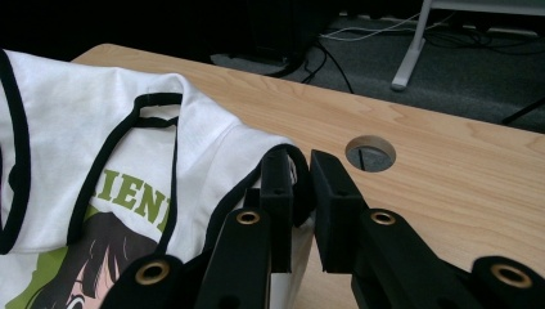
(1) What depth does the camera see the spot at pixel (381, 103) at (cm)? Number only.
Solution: 33.0
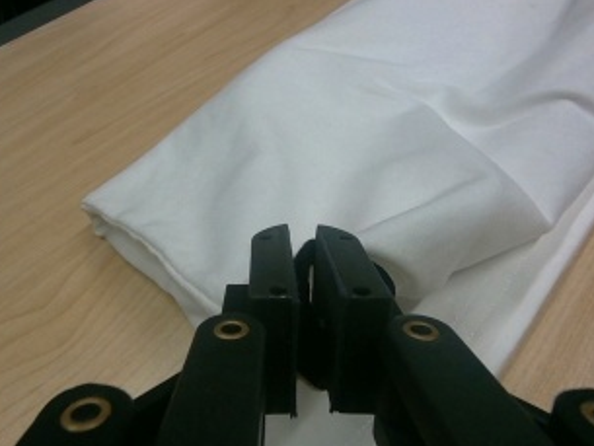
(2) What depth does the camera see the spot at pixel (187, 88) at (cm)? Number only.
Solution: 28.9
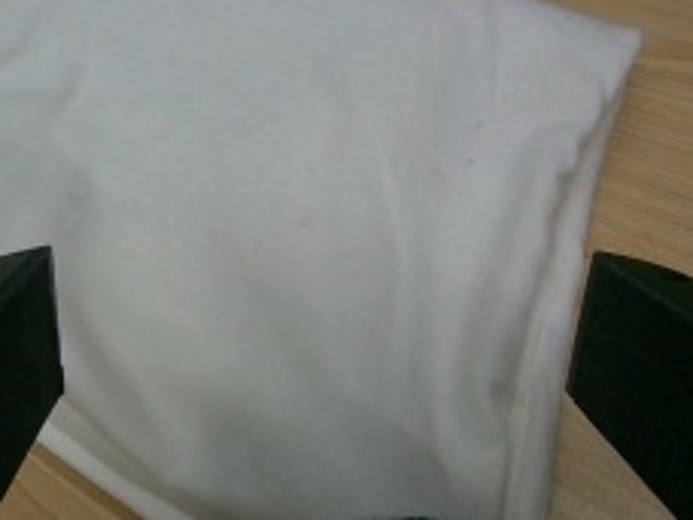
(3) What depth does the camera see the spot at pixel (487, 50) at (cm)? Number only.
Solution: 19.8
